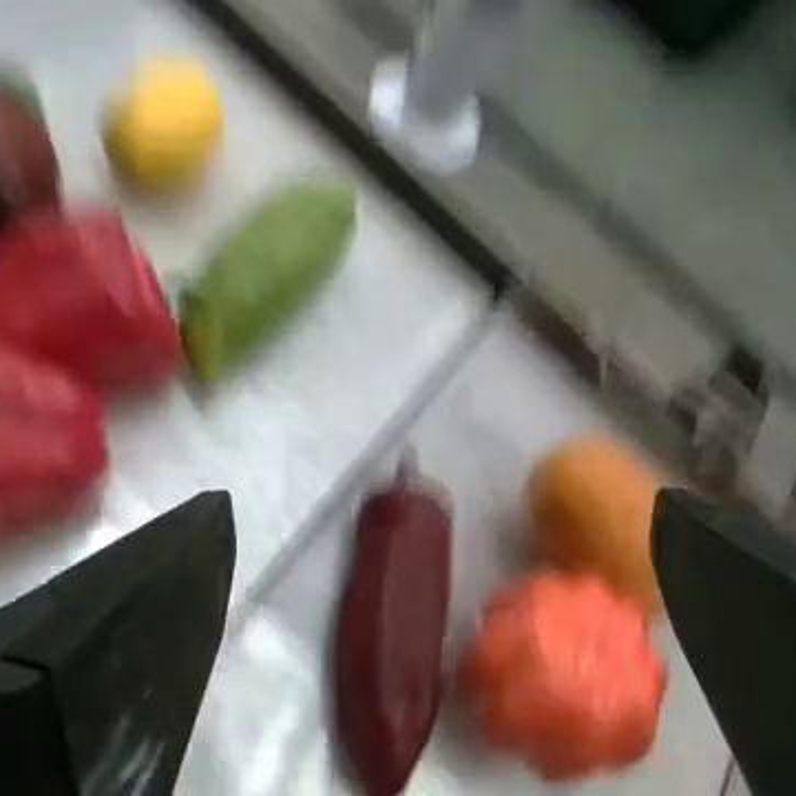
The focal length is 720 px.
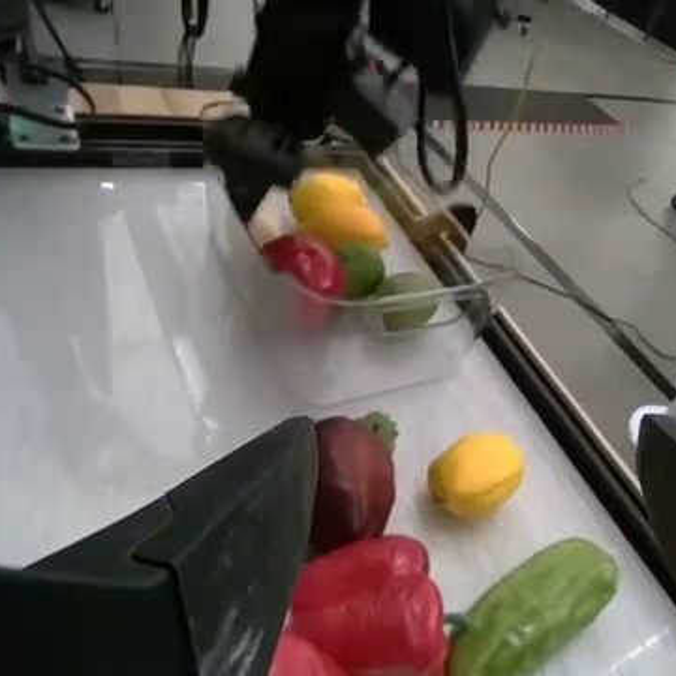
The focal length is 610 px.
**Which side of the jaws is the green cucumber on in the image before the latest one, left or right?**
left

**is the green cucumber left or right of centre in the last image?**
right

